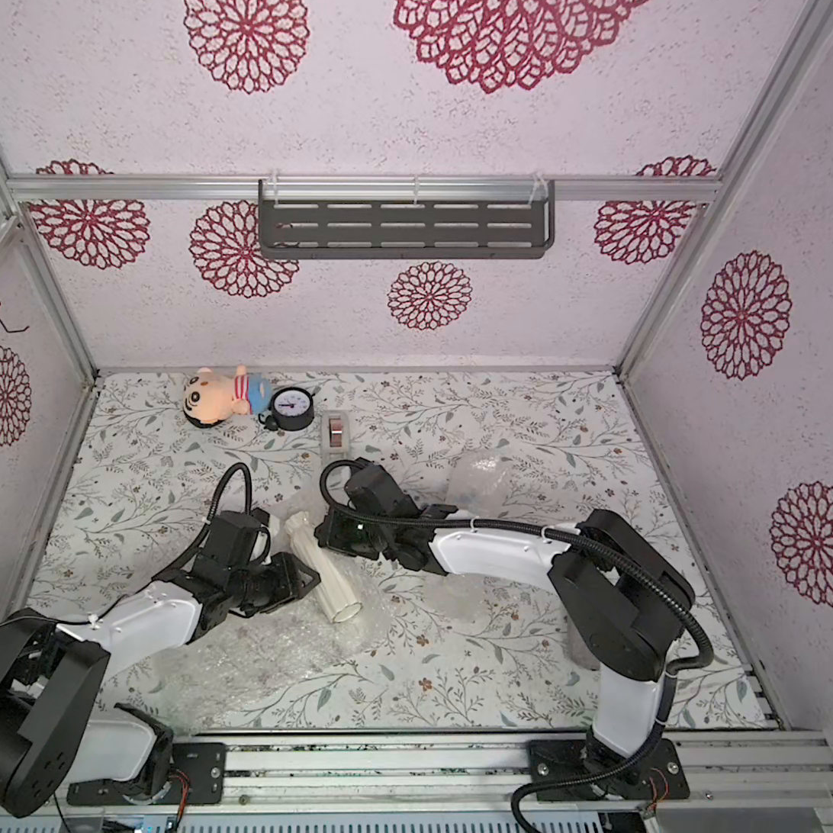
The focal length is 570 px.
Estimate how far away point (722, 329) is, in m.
0.987
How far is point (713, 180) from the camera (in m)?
0.950
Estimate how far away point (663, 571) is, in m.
0.518
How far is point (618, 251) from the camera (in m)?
1.072
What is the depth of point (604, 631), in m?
0.504
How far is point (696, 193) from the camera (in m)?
0.952
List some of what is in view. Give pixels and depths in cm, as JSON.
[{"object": "plush boy doll", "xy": [209, 399], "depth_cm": 108.3}, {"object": "black alarm clock", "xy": [291, 408], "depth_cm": 113.7}]
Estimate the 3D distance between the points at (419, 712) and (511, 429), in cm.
57.1
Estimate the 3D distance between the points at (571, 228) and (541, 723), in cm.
82.3
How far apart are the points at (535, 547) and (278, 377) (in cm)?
78.2
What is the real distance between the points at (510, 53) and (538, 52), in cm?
4.0
